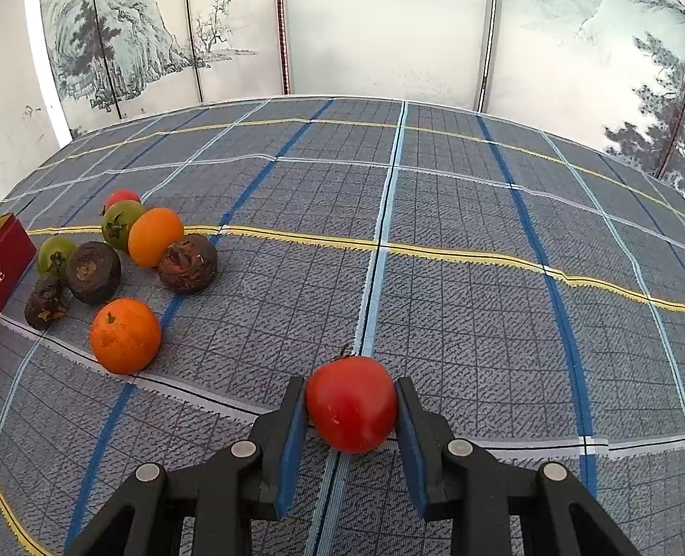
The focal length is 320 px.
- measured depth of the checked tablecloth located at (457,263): 17.6 centimetres
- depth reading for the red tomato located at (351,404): 9.6 centimetres
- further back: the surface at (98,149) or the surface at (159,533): The surface at (98,149)
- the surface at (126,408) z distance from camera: 11.4 centimetres
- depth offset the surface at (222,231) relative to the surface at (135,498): 15.3 centimetres
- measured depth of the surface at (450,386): 12.5 centimetres
